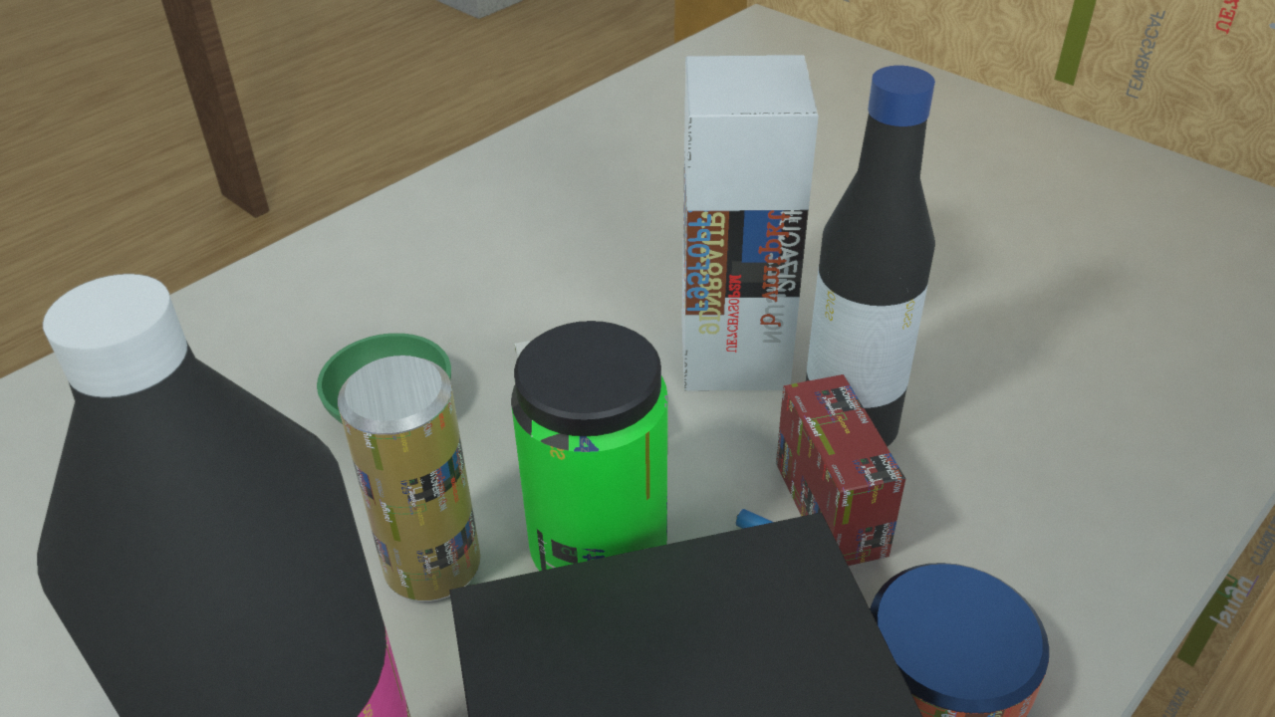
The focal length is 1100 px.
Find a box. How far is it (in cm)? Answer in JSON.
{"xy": [744, 217], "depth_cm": 61.8}
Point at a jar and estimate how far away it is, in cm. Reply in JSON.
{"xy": [591, 442], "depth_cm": 50.9}
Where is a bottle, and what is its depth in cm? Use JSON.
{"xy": [200, 532], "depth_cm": 29.3}
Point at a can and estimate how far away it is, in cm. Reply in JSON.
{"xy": [962, 640], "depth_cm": 52.2}
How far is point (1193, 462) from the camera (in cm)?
65.3
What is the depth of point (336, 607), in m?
0.33
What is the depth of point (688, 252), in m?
0.63
